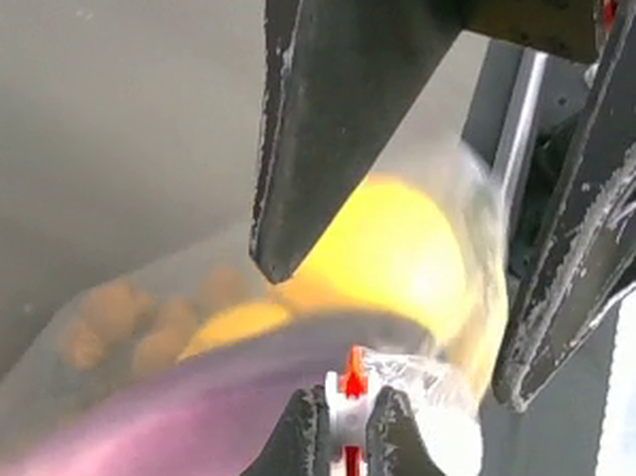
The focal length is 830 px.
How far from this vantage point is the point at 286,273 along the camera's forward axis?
0.183 meters

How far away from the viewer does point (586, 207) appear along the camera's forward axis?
13.2cm

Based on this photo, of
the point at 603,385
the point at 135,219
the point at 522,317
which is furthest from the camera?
the point at 603,385

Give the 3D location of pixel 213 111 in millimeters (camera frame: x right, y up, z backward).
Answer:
(-59, 71, -484)

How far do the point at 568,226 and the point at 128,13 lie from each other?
0.396 meters

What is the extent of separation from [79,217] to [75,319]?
0.054m

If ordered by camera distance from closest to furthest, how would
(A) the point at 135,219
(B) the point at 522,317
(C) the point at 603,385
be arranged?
(B) the point at 522,317 → (A) the point at 135,219 → (C) the point at 603,385

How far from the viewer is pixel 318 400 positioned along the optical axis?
139mm

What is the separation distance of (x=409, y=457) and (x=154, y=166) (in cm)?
36.5

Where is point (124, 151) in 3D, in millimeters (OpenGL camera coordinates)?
(-103, 45, -450)

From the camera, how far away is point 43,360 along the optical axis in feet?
1.289

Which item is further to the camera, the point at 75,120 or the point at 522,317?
the point at 75,120

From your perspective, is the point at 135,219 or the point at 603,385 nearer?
the point at 135,219

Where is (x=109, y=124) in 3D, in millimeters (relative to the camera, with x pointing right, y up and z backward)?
(-111, 60, -451)

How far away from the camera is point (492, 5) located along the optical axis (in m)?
0.191

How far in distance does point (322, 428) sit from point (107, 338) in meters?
0.300

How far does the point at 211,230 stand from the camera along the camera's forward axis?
1.499 ft

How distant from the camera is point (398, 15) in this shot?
7.17 inches

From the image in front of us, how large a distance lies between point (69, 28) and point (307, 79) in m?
0.333

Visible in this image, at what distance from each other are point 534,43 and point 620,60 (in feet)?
0.228

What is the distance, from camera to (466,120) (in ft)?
1.893

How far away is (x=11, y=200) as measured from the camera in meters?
0.414
